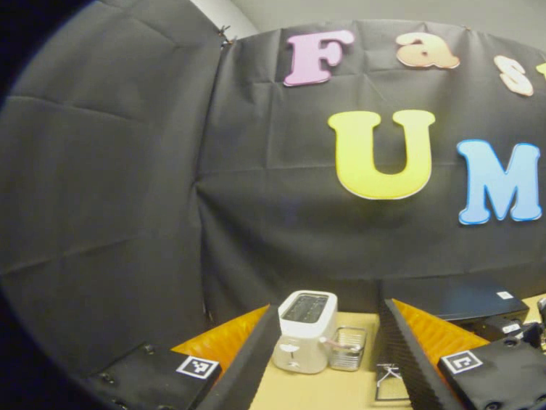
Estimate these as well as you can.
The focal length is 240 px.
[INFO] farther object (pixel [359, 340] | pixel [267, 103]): Pixel [267, 103].
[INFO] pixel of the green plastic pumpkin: No green plastic pumpkin in view.
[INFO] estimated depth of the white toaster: 406 mm.
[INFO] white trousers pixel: Not in view.
